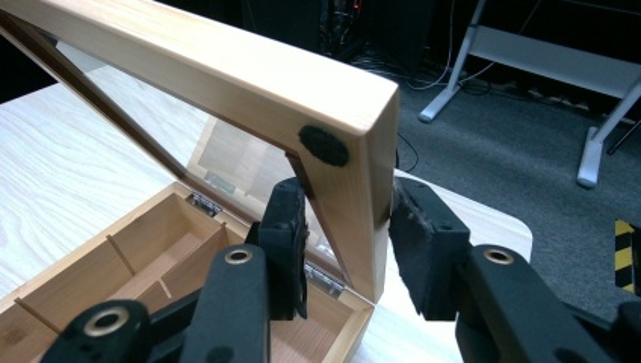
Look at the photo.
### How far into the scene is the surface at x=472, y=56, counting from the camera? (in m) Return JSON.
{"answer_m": 1.9}

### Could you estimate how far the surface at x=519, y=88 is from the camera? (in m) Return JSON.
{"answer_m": 2.0}

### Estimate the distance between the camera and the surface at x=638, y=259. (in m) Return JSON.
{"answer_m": 1.2}

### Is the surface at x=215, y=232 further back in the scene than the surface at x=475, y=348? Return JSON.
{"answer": true}

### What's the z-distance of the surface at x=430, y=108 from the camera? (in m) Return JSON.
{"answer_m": 1.7}

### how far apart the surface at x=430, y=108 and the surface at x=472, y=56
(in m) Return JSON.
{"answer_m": 0.5}

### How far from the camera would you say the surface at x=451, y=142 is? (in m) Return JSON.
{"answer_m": 1.6}

